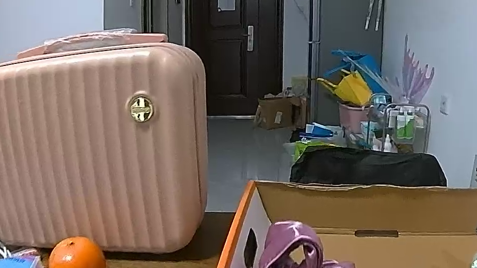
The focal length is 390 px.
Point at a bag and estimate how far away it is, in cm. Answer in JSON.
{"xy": [332, 166], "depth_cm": 121.6}
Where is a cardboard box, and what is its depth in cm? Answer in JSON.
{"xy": [401, 236], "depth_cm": 49.0}
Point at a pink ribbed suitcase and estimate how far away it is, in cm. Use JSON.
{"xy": [89, 140], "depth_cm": 36.2}
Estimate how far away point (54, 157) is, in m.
0.364
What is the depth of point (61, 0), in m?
2.101
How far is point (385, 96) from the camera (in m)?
2.239
